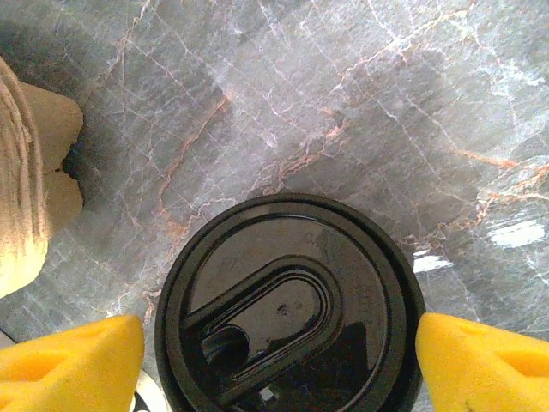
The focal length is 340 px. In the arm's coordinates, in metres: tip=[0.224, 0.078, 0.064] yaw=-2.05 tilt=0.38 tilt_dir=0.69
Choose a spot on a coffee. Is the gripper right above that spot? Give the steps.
Coffee: pixel (287, 300)
Spot straight below the gripper: (287, 314)
Gap right in the image ≈ -0.001 m
Gap up in the image ≈ 0.002 m
Image right, in the arm's axes = (cos(yaw), sin(yaw)) = (cos(-2.05), sin(-2.05)) = (-0.461, -0.887)
Image up, in the arm's axes = (-sin(yaw), cos(yaw)) = (0.887, -0.461)
Move = gap right · image right + gap up · image up = -0.001 · (-0.461, -0.887) + 0.002 · (0.887, -0.461) = (0.002, 0.000) m
Goal = tip + move = (0.224, 0.078) + (0.002, 0.000) = (0.226, 0.078) m
Distance to move = √(0.002² + 0.000²) = 0.002 m
Lined up (within 0.02 m)? 0.002 < 0.02, so yes
